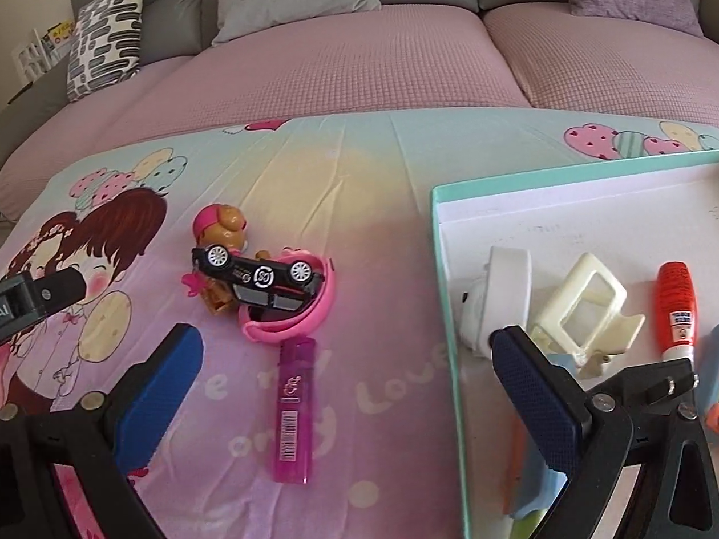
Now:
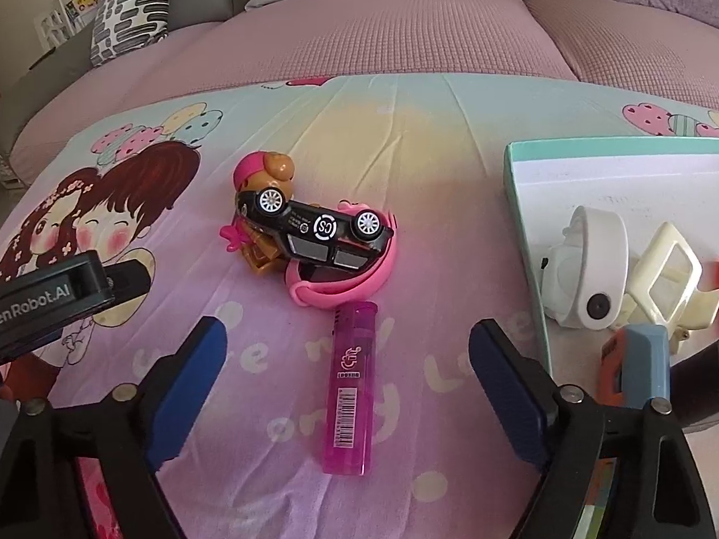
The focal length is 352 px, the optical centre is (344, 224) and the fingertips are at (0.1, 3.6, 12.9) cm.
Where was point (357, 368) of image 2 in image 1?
[297, 394]
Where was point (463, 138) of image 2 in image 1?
[400, 179]
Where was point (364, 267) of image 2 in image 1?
[301, 308]
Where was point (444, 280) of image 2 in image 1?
[375, 316]
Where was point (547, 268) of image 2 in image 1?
[467, 302]
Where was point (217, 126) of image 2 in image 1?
[181, 174]
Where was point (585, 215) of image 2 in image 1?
[490, 258]
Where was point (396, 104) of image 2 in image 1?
[342, 147]
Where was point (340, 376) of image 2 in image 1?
[283, 401]
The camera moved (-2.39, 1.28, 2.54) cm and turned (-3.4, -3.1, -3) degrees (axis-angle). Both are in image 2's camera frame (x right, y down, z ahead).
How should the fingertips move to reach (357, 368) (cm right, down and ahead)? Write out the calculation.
In image 1: (297, 394)
Lens distortion: too large to triangulate
Estimated depth ≈ 14.0 cm
Right of the camera ≈ 0.5 cm
Down from the camera ≈ 6.1 cm
From the fingertips = (right, down, depth) − fingertips = (0.5, 6.1, 14.0) − (0.1, 3.6, 12.9) = (0.4, 2.5, 1.1) cm
Would closing now pinch that exact spot? no
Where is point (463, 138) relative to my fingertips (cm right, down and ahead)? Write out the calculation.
In image 1: (400, 179)
Lens distortion: too large to triangulate
Estimated depth ≈ 22.7 cm
Right of the camera ≈ 8.2 cm
Down from the camera ≈ -5.9 cm
From the fingertips = (right, down, depth) − fingertips = (8.2, -5.9, 22.7) − (0.1, 3.6, 12.9) = (8.1, -9.5, 9.8) cm
Would closing now pinch that exact spot? no
